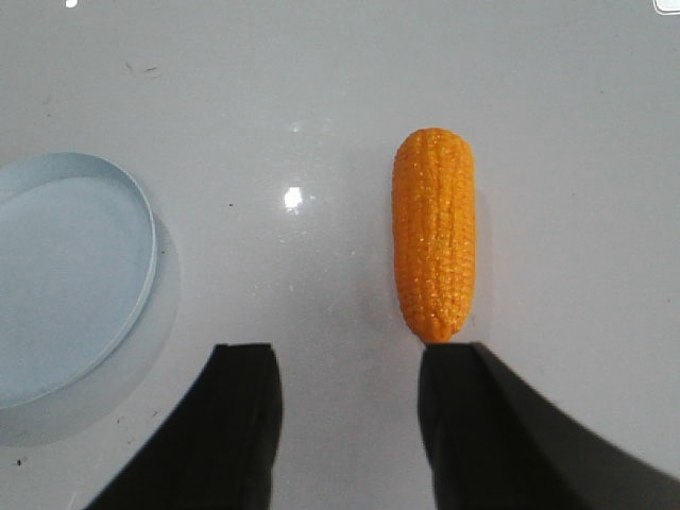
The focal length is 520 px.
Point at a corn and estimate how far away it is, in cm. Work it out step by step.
Position in the image: (432, 177)
Edges: (393, 235), (474, 235)
Apparent size = 474 - 393 = 81 px
Physical size: about 4.6 cm
Depth = focal length * physical size / apparent size = 520 * 4.6 / 81 = 29.5 cm
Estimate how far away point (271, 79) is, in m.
0.416
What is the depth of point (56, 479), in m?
0.313
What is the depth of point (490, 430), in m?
0.086
